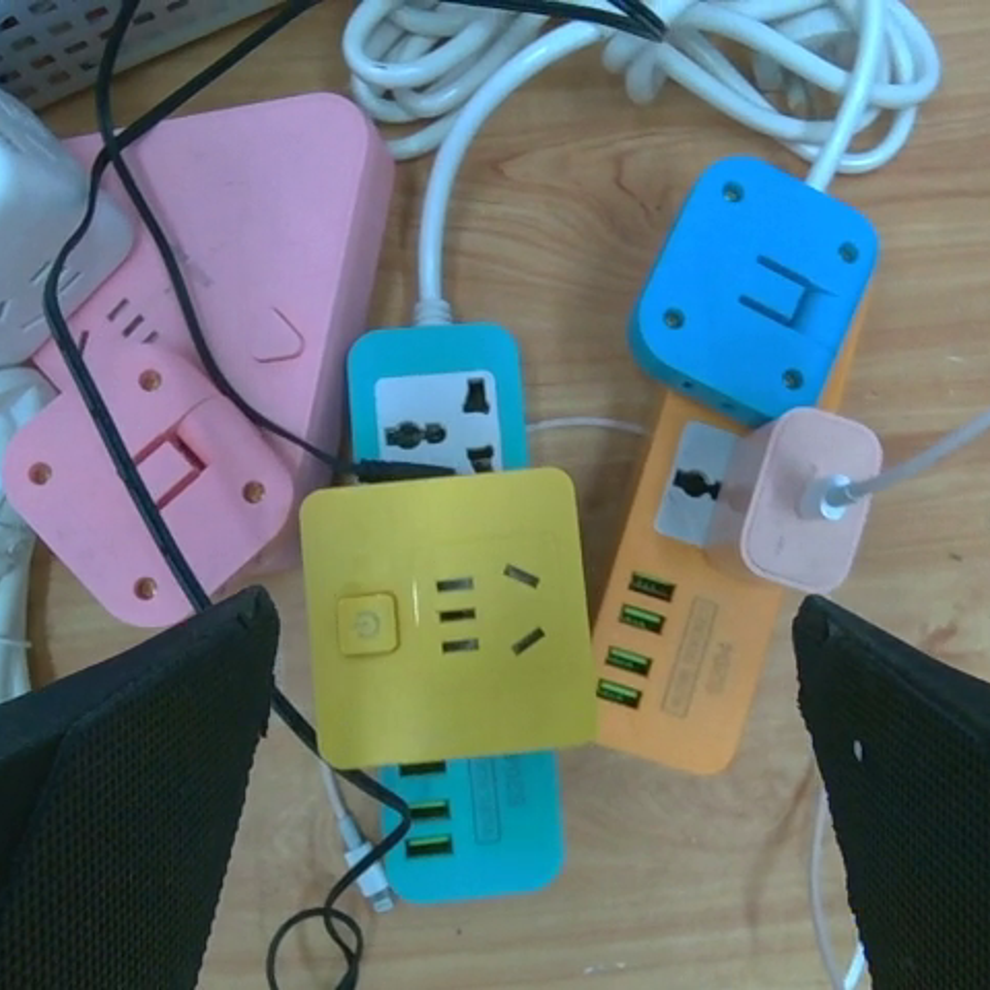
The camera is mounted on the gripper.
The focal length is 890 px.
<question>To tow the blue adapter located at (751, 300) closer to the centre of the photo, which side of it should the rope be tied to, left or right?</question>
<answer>Left</answer>
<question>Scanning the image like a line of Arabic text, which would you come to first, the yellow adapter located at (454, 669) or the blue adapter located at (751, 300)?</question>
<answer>The blue adapter</answer>
